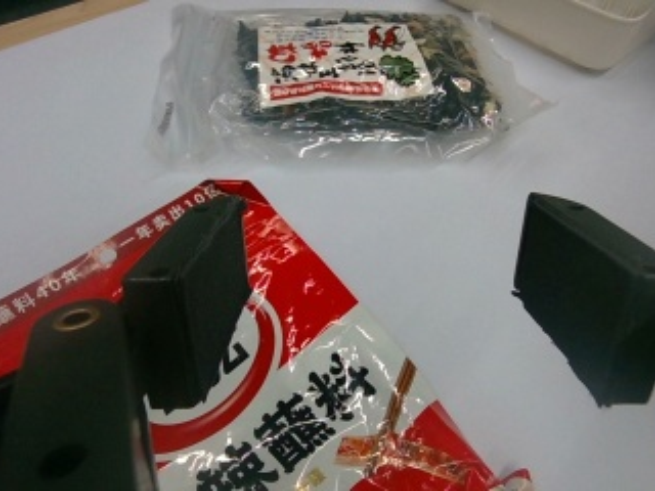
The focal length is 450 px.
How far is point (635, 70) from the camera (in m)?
0.404
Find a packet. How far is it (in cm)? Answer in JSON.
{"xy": [308, 84], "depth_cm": 30.6}
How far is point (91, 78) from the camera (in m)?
0.326
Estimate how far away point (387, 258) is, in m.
0.253
